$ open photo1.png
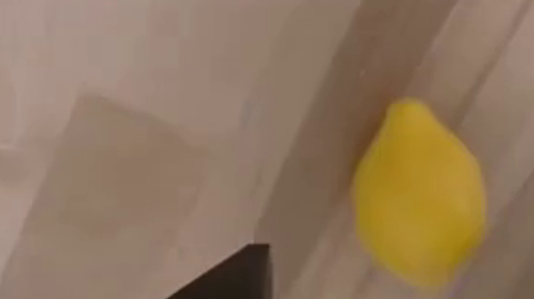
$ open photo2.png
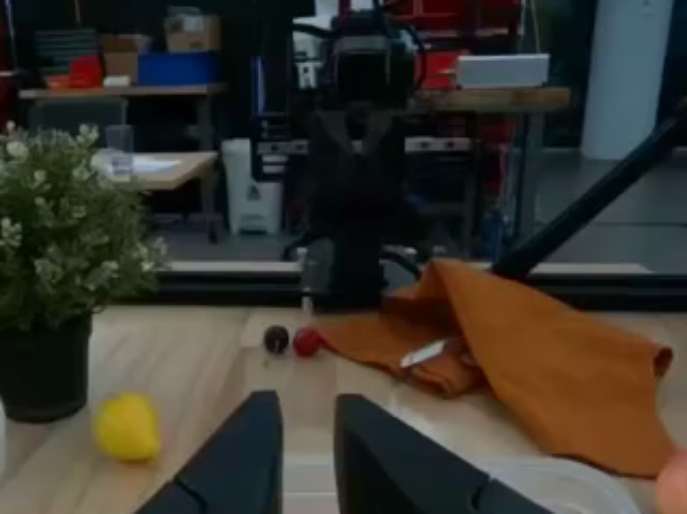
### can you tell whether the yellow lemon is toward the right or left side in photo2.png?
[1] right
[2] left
2

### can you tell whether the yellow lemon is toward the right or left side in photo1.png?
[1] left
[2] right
2

